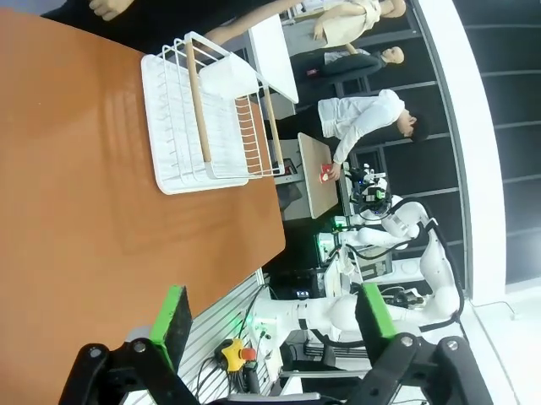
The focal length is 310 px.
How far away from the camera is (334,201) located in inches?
106.08

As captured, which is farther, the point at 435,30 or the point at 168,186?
the point at 435,30

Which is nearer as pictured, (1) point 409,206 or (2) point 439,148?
(1) point 409,206

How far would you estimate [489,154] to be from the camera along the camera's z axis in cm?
359.4

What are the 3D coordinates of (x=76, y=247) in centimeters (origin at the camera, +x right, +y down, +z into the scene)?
(-28.8, 6.0, 39.2)

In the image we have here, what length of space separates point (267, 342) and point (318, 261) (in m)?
1.129

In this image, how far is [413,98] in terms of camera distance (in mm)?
4107

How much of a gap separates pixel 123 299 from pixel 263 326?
666 mm

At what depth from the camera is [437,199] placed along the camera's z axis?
166.95 inches

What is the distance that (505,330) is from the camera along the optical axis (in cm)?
278.9

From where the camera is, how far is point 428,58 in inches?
151.64

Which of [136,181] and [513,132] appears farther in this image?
[513,132]

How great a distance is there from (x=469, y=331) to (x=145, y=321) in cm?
419.0

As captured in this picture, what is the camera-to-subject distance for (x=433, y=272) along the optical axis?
0.957m

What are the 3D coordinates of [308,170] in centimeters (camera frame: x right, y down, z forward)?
(25.8, -25.1, 203.3)

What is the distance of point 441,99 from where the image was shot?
392.1 cm

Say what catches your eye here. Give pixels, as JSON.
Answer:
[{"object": "rack", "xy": [207, 110]}]

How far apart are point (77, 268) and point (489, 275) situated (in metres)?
5.113
